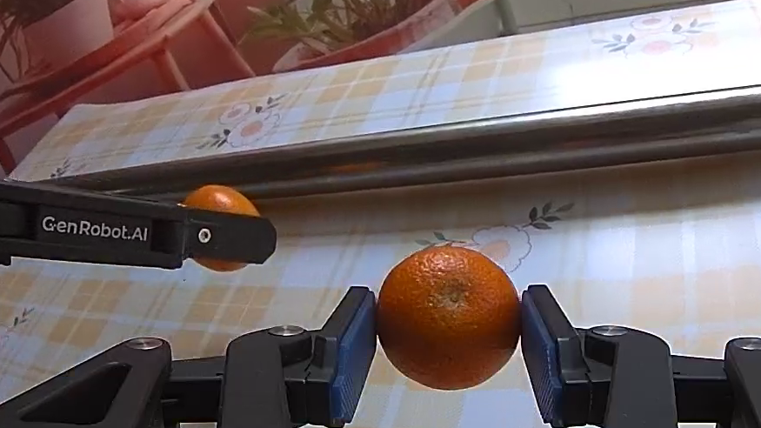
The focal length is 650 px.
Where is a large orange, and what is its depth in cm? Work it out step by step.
Location: (446, 304)
Edges: (448, 244), (448, 389)
Span in the image = 389 − 244 = 145 px
Actual span ≈ 3.4 cm
Distance = focal length × actual span ÷ span in the image = 650 × 3.4 ÷ 145 = 15.2 cm
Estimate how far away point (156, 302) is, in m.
0.314
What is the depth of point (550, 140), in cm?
28.5
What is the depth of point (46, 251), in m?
0.149
